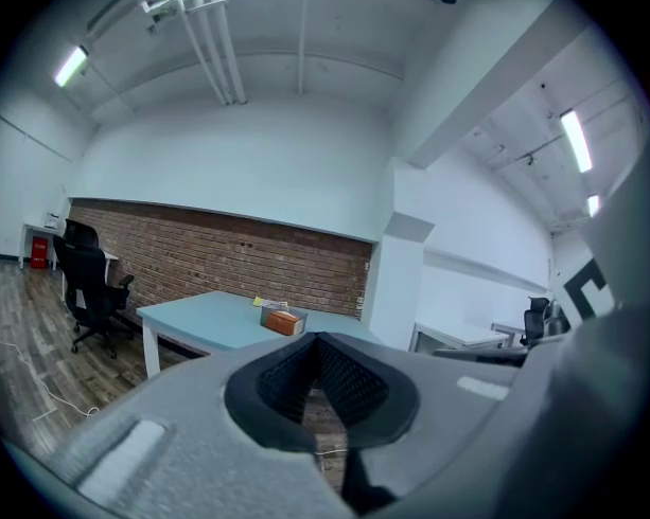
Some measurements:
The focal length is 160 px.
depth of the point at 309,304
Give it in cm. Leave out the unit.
132.8
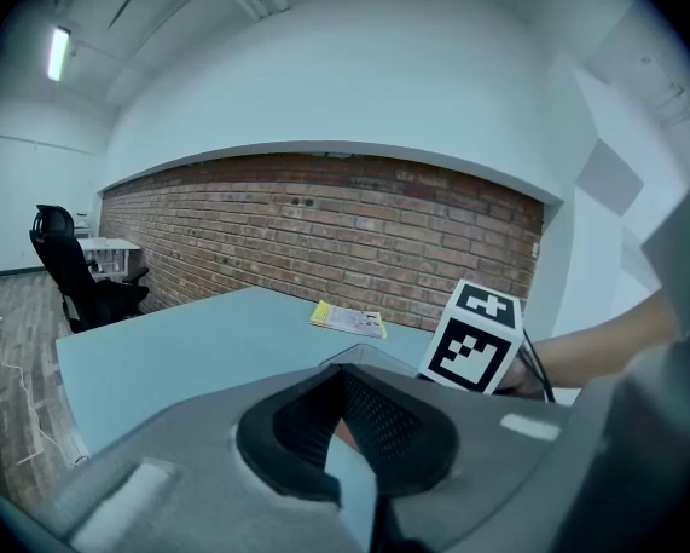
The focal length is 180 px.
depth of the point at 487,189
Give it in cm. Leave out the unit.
61.4
